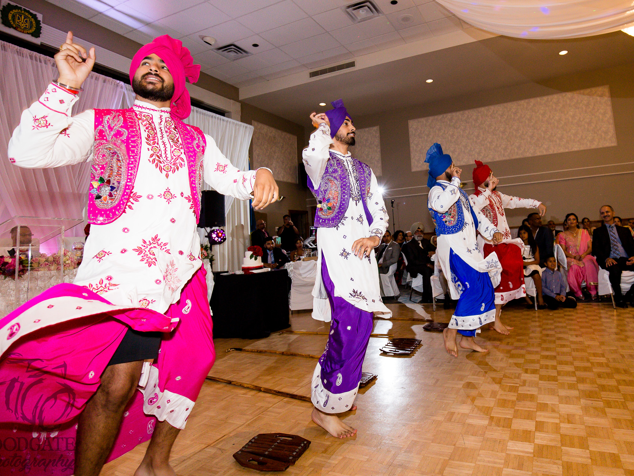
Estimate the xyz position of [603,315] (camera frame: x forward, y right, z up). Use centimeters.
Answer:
(475, 341, -92)

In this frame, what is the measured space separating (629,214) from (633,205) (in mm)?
197

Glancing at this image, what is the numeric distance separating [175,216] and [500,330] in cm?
368

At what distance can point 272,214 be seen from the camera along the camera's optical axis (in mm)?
9850

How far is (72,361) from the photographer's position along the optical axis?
1132 mm

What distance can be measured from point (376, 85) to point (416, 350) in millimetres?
6640

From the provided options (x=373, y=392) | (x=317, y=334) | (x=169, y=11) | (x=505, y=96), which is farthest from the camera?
(x=505, y=96)

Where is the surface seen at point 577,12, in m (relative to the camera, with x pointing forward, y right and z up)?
(2.78, 1.81, 1.57)

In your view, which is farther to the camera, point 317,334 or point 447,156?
point 317,334

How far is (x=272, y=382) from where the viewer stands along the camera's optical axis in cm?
288

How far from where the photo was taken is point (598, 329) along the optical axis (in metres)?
3.99

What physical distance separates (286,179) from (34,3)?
608cm

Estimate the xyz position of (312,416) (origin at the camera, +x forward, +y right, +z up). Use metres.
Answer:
(2.13, -0.02, -0.94)

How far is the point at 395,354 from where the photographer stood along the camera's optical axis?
3.41 meters

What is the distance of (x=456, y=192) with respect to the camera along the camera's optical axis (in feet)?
10.3

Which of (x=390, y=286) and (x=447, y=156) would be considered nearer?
(x=447, y=156)

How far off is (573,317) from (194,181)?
4923 mm

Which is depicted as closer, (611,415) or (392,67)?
(611,415)

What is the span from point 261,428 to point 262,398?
18.2 inches

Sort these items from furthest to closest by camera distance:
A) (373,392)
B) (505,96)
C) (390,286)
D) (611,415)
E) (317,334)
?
1. (505,96)
2. (390,286)
3. (317,334)
4. (373,392)
5. (611,415)

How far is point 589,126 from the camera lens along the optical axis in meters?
8.53

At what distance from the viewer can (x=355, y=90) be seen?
29.0ft

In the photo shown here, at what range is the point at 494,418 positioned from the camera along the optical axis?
80.8 inches
